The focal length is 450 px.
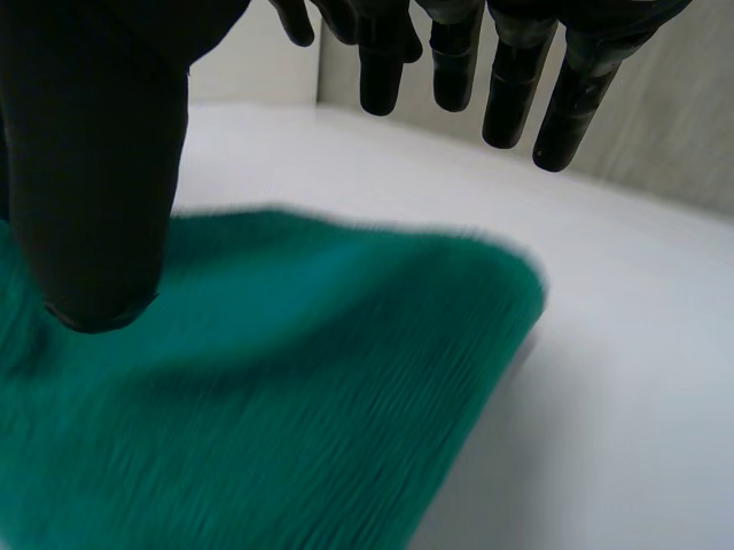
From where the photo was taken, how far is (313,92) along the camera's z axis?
0.90 metres

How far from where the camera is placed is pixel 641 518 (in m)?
0.16

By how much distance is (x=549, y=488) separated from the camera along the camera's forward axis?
6.57 inches

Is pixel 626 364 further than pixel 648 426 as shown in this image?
Yes

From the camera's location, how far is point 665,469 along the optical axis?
0.595 ft

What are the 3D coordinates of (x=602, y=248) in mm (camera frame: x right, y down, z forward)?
(205, -20, 385)

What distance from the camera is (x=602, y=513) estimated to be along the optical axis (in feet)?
0.53

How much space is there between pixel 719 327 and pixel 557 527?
0.22m

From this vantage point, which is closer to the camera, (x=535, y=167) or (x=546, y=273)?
(x=546, y=273)

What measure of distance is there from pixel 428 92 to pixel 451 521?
719 millimetres

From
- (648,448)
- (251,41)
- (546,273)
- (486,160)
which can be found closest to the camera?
(648,448)

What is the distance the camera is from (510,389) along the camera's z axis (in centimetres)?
21.3

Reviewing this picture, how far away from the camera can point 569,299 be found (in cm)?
29.5

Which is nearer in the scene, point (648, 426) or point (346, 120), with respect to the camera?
point (648, 426)

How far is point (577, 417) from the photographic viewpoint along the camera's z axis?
0.20m

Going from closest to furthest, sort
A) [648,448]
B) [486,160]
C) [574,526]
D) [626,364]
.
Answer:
[574,526] → [648,448] → [626,364] → [486,160]

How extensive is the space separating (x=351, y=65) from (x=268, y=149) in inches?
16.01

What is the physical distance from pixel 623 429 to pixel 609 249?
0.23 meters

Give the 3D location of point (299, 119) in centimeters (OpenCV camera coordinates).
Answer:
(-10.3, -24.7, 73.5)

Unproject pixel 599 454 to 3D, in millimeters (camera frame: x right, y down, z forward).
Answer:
(97, 75, 184)

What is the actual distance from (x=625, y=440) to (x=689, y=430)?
0.04 metres

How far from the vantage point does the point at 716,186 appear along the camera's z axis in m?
0.53

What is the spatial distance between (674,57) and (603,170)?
5.75 inches
